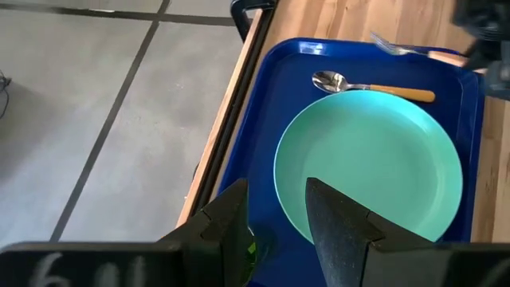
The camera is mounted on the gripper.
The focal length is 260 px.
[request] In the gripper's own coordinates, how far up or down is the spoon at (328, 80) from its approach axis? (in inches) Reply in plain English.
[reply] Looks like 0.3in up.
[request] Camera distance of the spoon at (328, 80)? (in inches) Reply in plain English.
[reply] The camera is 18.1in from the spoon at (328, 80).
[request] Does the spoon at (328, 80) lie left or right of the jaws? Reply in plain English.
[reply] Should be right.
